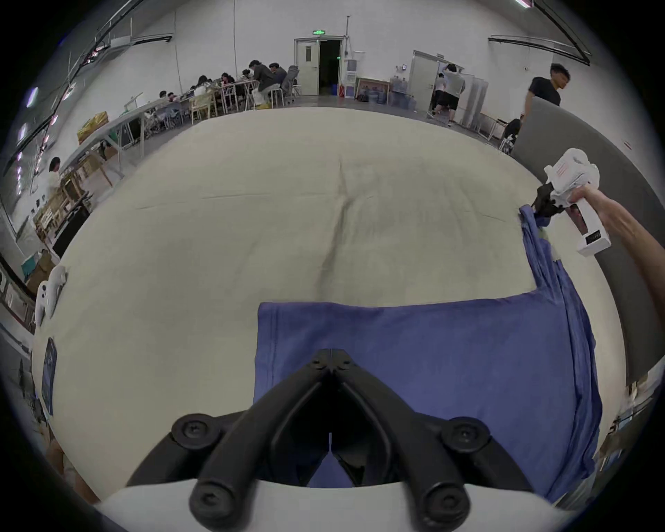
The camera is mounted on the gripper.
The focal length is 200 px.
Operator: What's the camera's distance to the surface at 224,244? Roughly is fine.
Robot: 22 cm
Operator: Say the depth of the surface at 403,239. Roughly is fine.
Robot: 24 cm
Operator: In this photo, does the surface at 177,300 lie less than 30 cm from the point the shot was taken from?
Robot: yes
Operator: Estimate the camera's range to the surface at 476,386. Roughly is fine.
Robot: 13 cm
